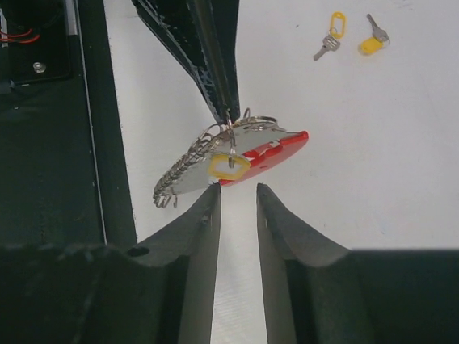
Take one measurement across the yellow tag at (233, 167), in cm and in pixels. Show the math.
Actual size ≈ 2.5 cm
Edges: (209, 165), (248, 169)
Size in pixels = √((248 - 209)² + (169 - 165)²) = 39 px
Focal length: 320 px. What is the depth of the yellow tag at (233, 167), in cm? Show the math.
Depth = focal length · actual size / size in pixels = 320 · 2.5 / 39 = 20.5 cm
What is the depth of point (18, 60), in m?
0.388
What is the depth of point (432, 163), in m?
0.443
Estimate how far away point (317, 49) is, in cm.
46.7
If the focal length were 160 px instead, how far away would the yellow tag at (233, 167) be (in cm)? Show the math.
Depth = focal length · actual size / size in pixels = 160 · 2.5 / 39 = 10.3 cm
